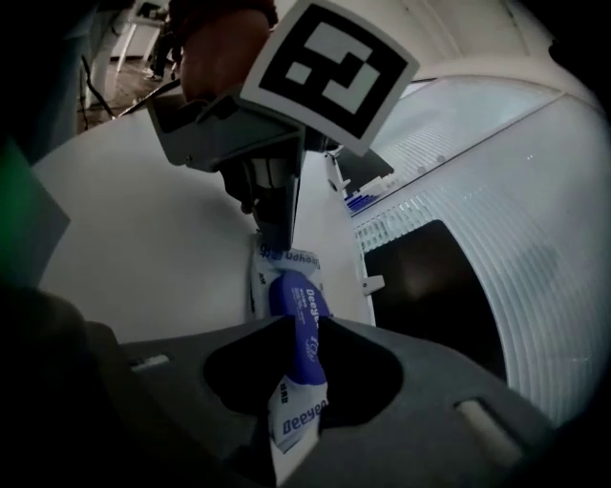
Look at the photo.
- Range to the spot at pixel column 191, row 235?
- 12.5 cm
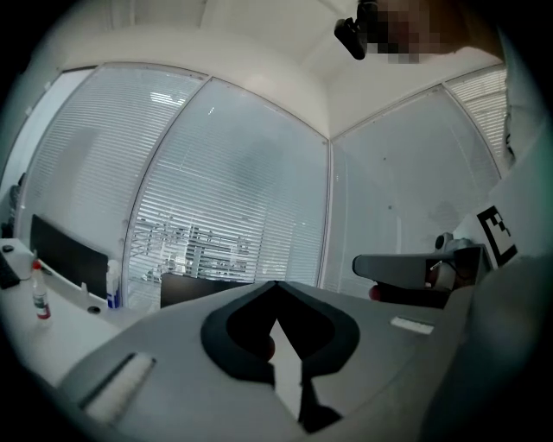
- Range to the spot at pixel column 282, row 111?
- 89.6 cm
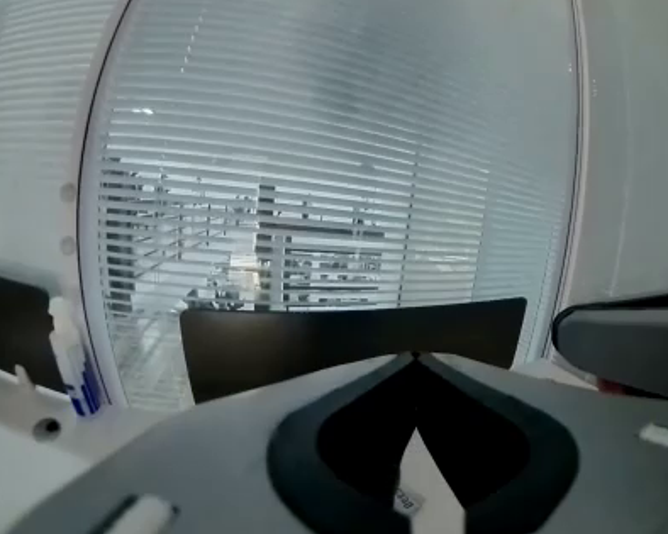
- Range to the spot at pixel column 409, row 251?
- 49.3 cm
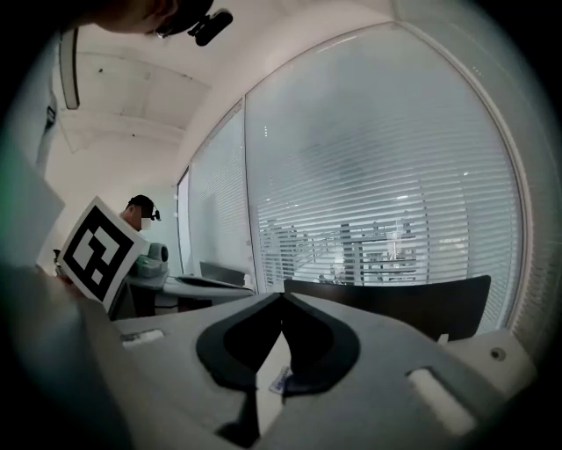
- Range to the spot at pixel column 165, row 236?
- 177.8 cm
